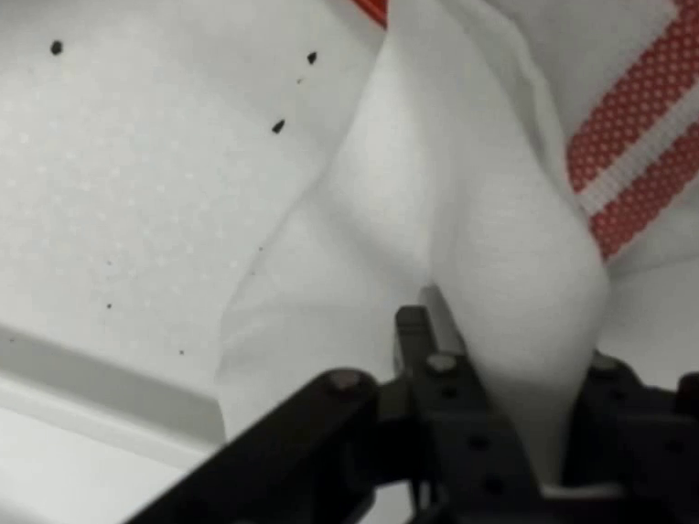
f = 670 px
(1) Find the depth of the point at [132, 390]. Report lengths in cm.
Solution: Approximately 25.5 centimetres.
(2) Who's closer to the camera, the point at [486, 382] or the point at [12, 497]?
Solution: The point at [486, 382].
(3) Work out how far the point at [347, 519] is from the camera's viewpoint. Report lengths in cm.
Solution: Approximately 11.9 centimetres.
